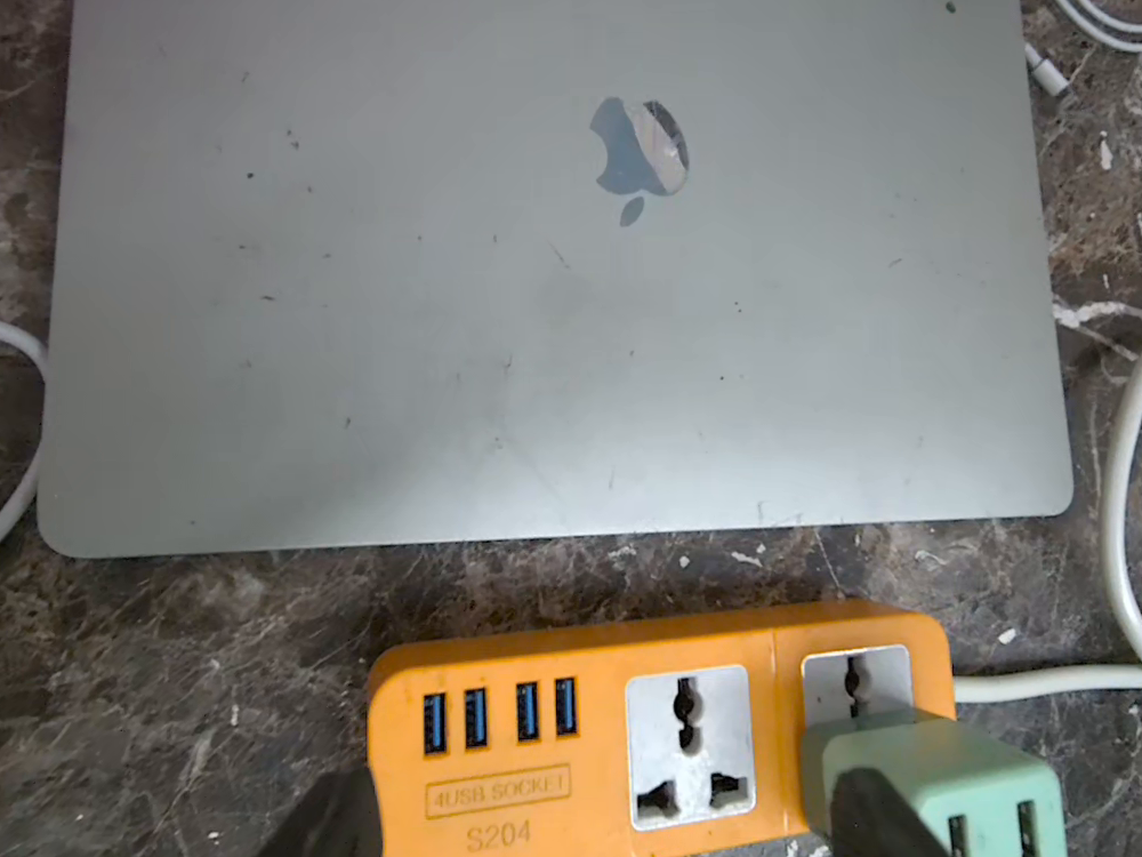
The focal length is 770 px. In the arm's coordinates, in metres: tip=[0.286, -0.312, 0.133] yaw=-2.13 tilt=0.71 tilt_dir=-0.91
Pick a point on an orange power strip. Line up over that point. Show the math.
Orange power strip: pixel (579, 658)
Where the gripper would land: (486, 683)
Error right in the picture ≈ 0.023 m
Error up in the picture ≈ 0.004 m
Picture right, in the arm's axes = (cos(yaw), sin(yaw)) = (cos(-2.13), sin(-2.13)) = (-0.531, -0.848)
Picture up, in the arm's axes = (-sin(yaw), cos(yaw)) = (0.848, -0.531)
Move = error right × picture right + error up × picture up = 0.023 × (-0.531, -0.848) + 0.004 × (0.848, -0.531) = (-0.009, -0.022) m
Target = tip + move = (0.286, -0.312) + (-0.009, -0.022) = (0.277, -0.334) m
Distance to move = √((-0.009)² + (-0.022)²) = 0.024 m
Lined up to begin with (within 0.02 m)? 0.024 ≥ 0.02, so no
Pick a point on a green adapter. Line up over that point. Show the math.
Green adapter: pixel (971, 811)
Where the gripper would land: (486, 683)
Error right in the picture ≈ 0.096 m
Error up in the picture ≈ -0.022 m
Picture right, in the arm's axes = (cos(yaw), sin(yaw)) = (cos(-2.13), sin(-2.13)) = (-0.531, -0.848)
Picture up, in the arm's axes = (-sin(yaw), cos(yaw)) = (0.848, -0.531)
Move = error right × picture right + error up × picture up = 0.096 × (-0.531, -0.848) + (-0.022) × (0.848, -0.531) = (-0.070, -0.070) m
Target = tip + move = (0.286, -0.312) + (-0.070, -0.070) = (0.216, -0.382) m
Distance to move = √((-0.070)² + (-0.070)²) = 0.099 m
Lined up to begin with (within 0.02 m)? 0.099 ≥ 0.02, so no
